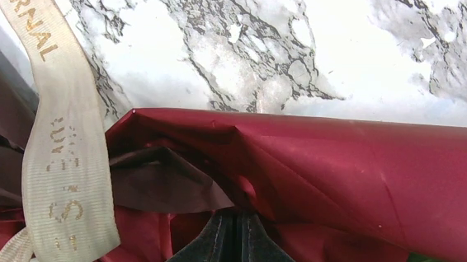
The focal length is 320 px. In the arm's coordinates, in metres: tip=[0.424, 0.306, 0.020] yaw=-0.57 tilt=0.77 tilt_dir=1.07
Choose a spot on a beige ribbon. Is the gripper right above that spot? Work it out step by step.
Beige ribbon: pixel (70, 232)
Where the gripper would land: (239, 217)
Offset right in the image ≈ -0.047 m
Offset up in the image ≈ 0.007 m, ignoring height (the point only appears below the landing spot because of the viewpoint)
Image right, in the arm's axes = (cos(yaw), sin(yaw)) = (cos(-0.57), sin(-0.57)) = (0.842, -0.540)
Image up, in the arm's axes = (-sin(yaw), cos(yaw)) = (0.540, 0.842)
Move = offset right · image right + offset up · image up = -0.047 · (0.842, -0.540) + 0.007 · (0.540, 0.842) = (-0.036, 0.031) m
Target = tip + move = (0.424, 0.306) + (-0.036, 0.031) = (0.388, 0.337) m
Distance to move = √((-0.036)² + 0.031²) = 0.048 m
Lined up (within 0.02 m)? 0.048 ≥ 0.02, so no
